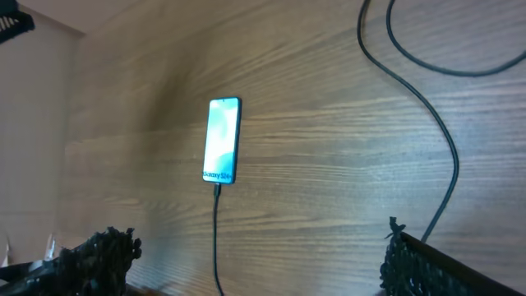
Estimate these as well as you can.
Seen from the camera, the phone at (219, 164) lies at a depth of 49.0 centimetres.
